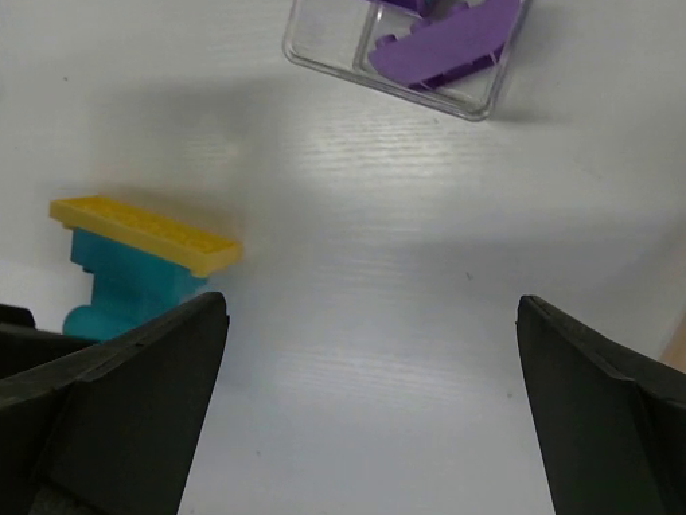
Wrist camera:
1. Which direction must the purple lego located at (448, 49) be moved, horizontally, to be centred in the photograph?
left
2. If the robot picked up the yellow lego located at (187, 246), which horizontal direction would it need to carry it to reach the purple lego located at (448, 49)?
right
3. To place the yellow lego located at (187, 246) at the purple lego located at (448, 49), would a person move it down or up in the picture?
up
